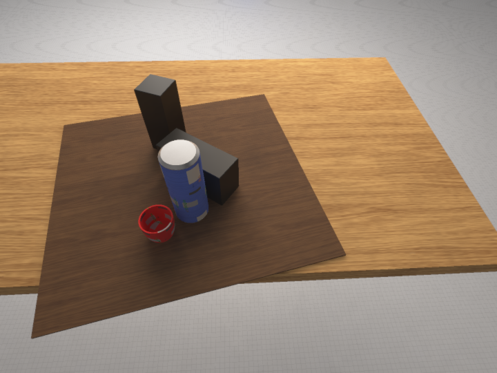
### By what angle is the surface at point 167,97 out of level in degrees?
90 deg

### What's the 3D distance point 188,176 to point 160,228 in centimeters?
12 cm

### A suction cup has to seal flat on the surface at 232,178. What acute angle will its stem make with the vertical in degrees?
90 deg

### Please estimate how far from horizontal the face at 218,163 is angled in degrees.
0 deg

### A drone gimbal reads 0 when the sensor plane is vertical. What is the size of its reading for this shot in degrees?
52 deg

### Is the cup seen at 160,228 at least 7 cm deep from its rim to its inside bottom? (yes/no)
no

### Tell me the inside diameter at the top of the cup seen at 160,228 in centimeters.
4 cm

